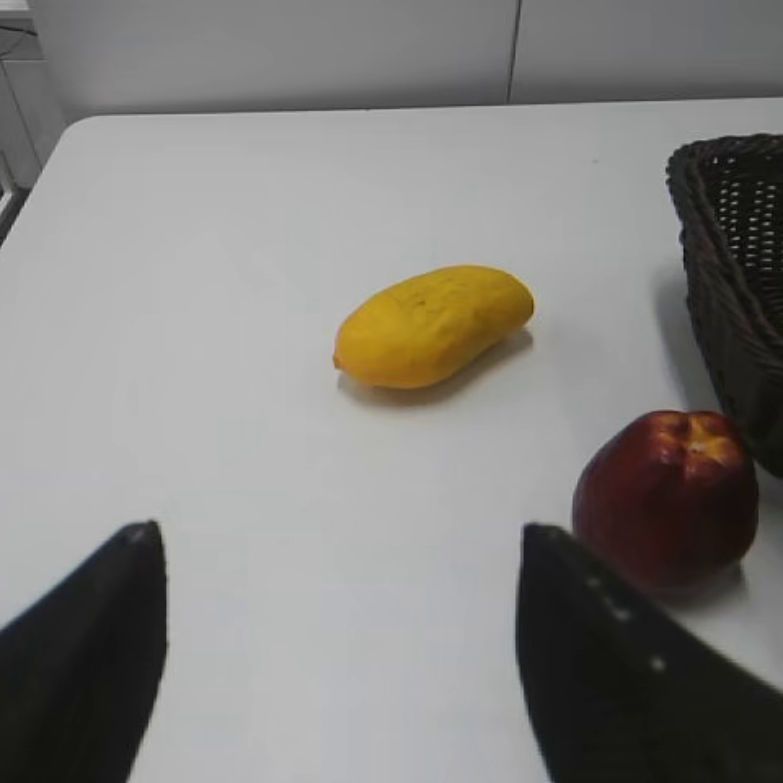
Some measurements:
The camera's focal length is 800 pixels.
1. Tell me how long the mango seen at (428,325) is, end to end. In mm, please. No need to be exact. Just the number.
113
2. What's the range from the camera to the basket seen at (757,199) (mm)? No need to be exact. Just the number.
468
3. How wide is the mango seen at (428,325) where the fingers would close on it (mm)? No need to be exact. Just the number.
60
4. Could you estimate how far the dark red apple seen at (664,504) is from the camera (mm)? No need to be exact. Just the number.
340
